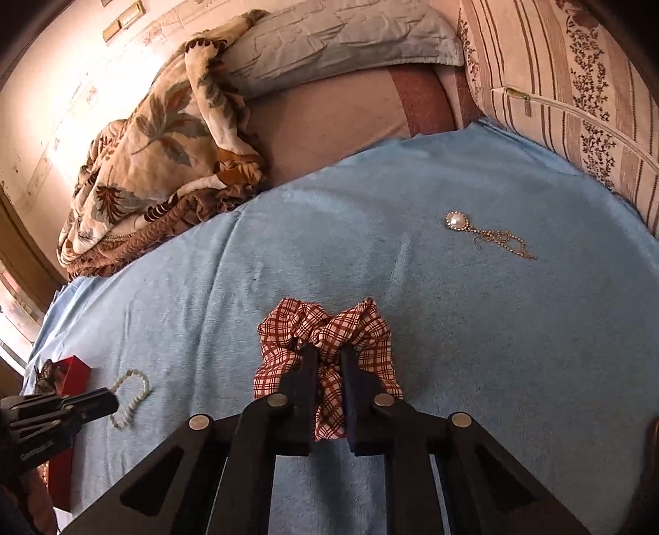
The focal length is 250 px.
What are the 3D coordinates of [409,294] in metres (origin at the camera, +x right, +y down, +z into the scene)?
(0.055, 0.006, 0.160)

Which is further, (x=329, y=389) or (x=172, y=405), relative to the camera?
(x=172, y=405)

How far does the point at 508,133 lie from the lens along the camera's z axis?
0.847 feet

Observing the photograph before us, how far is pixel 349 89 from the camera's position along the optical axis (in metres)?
0.314

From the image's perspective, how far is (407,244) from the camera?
0.191 meters

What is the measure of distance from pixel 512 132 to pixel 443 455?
0.421 metres

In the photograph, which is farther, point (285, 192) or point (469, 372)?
point (285, 192)

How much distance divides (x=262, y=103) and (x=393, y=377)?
418mm

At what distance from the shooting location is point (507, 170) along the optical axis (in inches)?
8.40

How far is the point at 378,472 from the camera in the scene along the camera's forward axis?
96 millimetres

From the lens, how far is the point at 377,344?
12.7 cm

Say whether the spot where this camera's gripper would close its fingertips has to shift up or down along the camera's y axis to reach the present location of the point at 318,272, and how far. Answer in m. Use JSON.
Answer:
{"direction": "up", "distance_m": 0.047}

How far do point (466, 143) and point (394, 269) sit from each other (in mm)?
269

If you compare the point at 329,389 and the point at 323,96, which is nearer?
the point at 329,389

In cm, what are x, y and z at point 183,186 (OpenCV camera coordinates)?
(-24.8, -17.3, 36.8)

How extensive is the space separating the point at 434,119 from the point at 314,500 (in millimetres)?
505

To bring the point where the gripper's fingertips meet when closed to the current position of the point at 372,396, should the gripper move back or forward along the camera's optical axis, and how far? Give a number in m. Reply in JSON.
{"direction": "back", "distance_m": 0.048}

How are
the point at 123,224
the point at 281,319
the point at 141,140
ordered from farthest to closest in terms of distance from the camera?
1. the point at 123,224
2. the point at 141,140
3. the point at 281,319

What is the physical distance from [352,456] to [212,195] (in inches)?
16.43

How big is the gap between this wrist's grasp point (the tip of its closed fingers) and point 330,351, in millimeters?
13

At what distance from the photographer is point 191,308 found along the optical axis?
235mm

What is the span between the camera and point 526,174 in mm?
199

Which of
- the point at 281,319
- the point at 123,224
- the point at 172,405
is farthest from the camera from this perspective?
the point at 123,224

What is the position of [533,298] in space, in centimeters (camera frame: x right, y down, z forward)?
(13.4, 0.8, 12.1)

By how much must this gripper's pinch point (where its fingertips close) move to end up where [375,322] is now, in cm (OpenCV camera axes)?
(2.5, -1.7, 0.0)

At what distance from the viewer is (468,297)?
142 millimetres

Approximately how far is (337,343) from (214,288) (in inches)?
6.82
